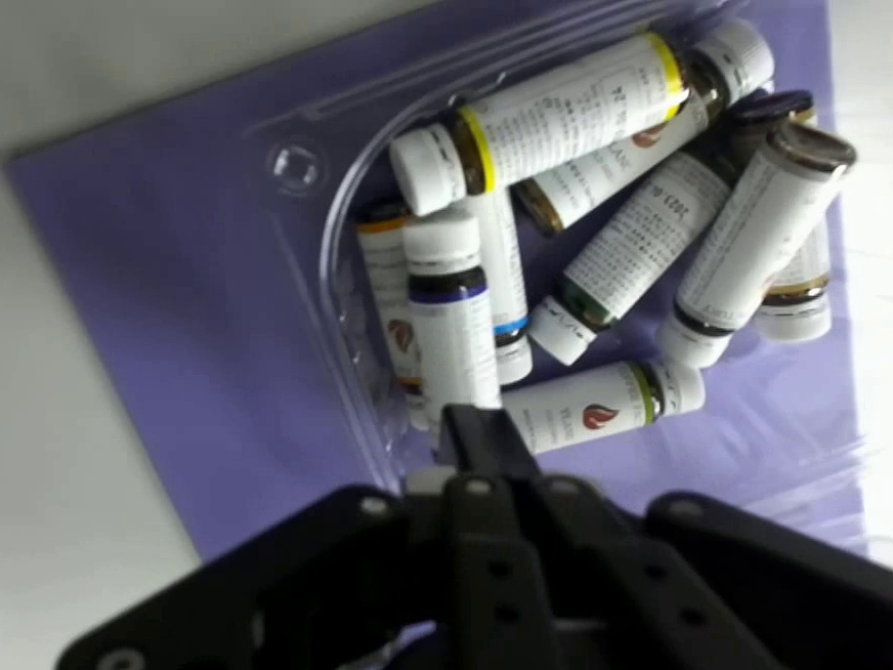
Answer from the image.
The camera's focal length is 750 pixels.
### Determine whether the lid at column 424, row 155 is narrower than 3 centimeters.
Yep.

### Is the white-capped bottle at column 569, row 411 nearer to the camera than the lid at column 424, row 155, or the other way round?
lid

